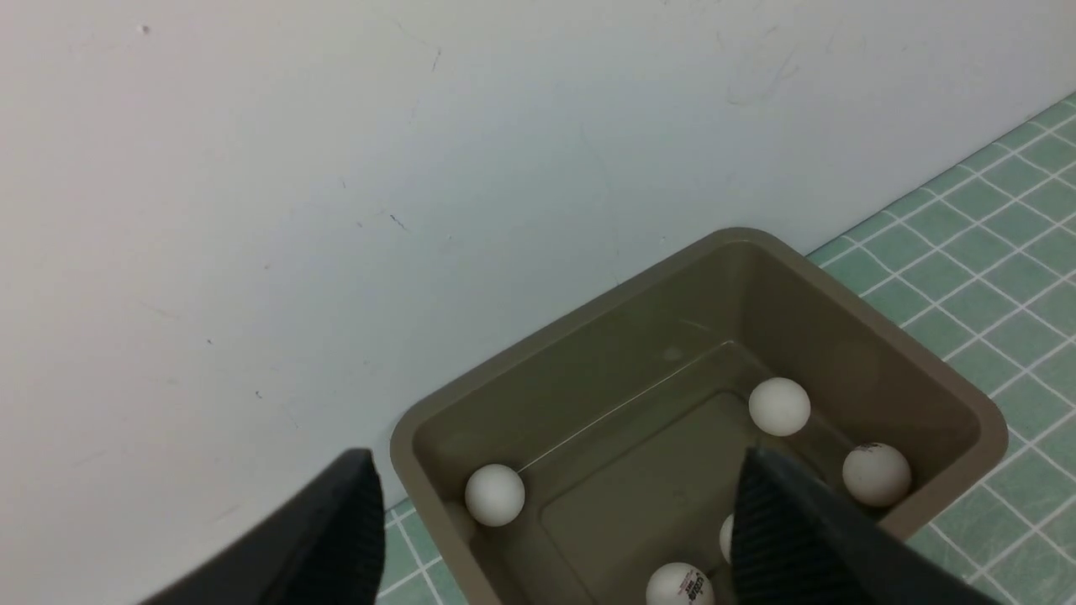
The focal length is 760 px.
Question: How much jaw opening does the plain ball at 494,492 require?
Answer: 4.1 centimetres

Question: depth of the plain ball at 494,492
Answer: 51.1 centimetres

